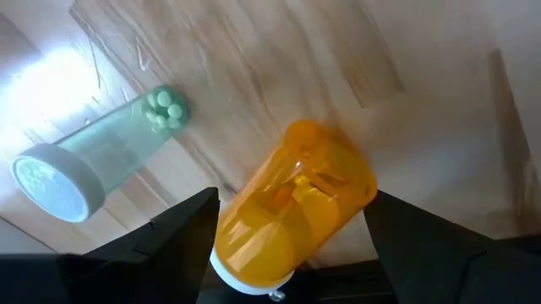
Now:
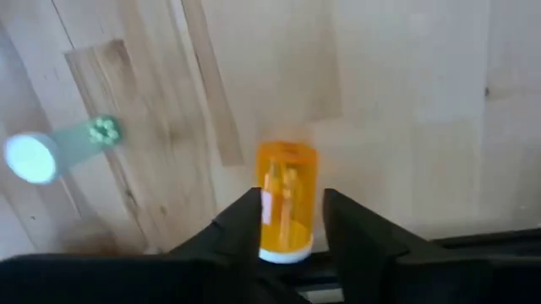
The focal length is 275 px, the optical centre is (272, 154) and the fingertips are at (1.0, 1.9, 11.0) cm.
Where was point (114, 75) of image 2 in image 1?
[137, 15]
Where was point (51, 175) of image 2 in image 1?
[87, 211]
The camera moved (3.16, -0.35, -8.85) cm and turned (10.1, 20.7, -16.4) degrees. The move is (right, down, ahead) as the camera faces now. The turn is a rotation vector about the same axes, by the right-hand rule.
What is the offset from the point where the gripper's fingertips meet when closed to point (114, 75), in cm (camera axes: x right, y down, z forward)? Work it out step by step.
Match in image 1: (137, 15)
Lens distortion: small
Without the rotation = (137, 15) rotated by (-10.1, -20.7, 16.4) degrees = (55, -6)
Disparity in y = -6 − 75 = -81 px
Pixels from centre = -6 − 154 = -160 px
Depth = (focal length × move down − pixels from centre × move ahead) / disparity = (275 × (-0.35) − (-160) × (-8.85)) / (-81) = (-96.25 − 1416) / (-81) = -1512.25 / (-81) = 18.7 cm
Right of the camera = (x − centre x) × depth / focal length = (114 − 272) × 18.7 / 275 = -10.7 cm
Down from the camera = (y − centre y) × depth / focal length = (75 − 154) × 18.7 / 275 = -5.4 cm
Offset = (right, down, depth) − fingertips = (-10.7, -5.4, 18.7) − (1.0, 1.9, 11.0) = (-11.7, -7.3, 7.7) cm
Between the fingers? no
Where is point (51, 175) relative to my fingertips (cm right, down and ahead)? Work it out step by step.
Match in image 1: (87, 211)
Lens distortion: small
Without the rotation = (87, 211) rotated by (-10.1, -20.7, 16.4) degrees = (-156, 199)
Disparity in x = -156 − 51 = -207 px
Pixels from centre = -156 − 272 = -428 px
Depth = (focal length × move right − pixels from centre × move ahead) / disparity = (275 × 3.16 − (-428) × (-8.85)) / (-207) = (869 − 3787.8) / (-207) = -2918.8 / (-207) = 14.1 cm
Right of the camera ≈ -11.5 cm
Down from the camera ≈ 1.1 cm
Offset = (right, down, depth) − fingertips = (-11.5, 1.1, 14.1) − (1.0, 1.9, 11.0) = (-12.5, -0.8, 3.1) cm
Between the fingers? no
